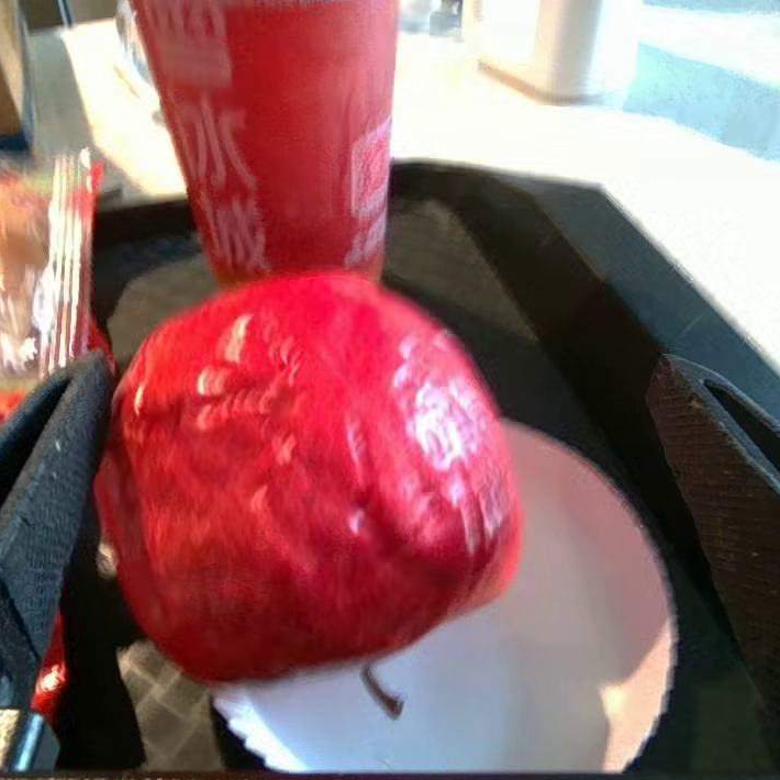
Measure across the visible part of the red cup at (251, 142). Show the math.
Actual size: about 6.2 cm
Opposite edges: (173, 142), (390, 142)
Apparent size = 390 - 173 = 217 px
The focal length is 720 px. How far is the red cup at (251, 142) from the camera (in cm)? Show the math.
Depth = focal length * actual size / apparent size = 720 * 6.2 / 217 = 20.6 cm
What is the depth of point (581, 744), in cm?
14.3
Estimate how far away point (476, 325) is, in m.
0.256
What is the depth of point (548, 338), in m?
0.245
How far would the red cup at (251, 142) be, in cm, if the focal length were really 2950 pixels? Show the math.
Depth = focal length * actual size / apparent size = 2950 * 6.2 / 217 = 84.3 cm
